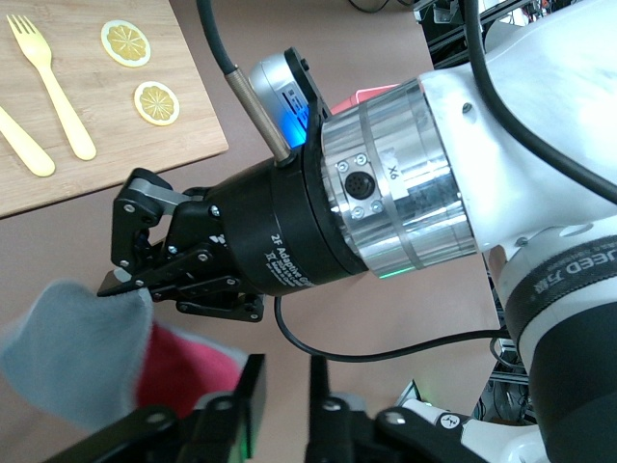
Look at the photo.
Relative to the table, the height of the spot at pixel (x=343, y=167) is 34.1 cm.
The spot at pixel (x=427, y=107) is 38.3 cm above the table.
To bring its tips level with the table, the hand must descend 33.4 cm.
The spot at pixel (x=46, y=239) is 0.0 cm above the table.
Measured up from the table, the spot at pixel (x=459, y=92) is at 39.5 cm.
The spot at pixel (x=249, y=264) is 28.0 cm above the table.
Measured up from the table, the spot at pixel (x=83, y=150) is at 1.7 cm.
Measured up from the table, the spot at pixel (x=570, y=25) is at 43.7 cm.
